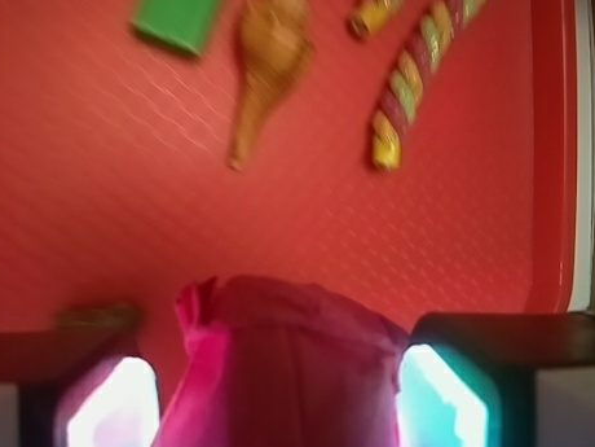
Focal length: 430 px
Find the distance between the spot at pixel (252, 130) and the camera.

about 0.189 m

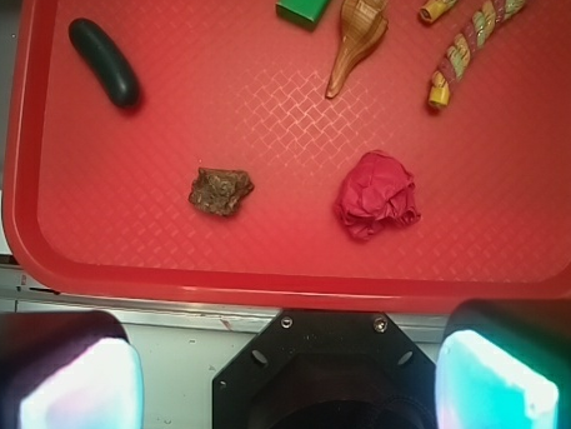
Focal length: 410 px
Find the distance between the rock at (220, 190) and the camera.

about 0.260 m

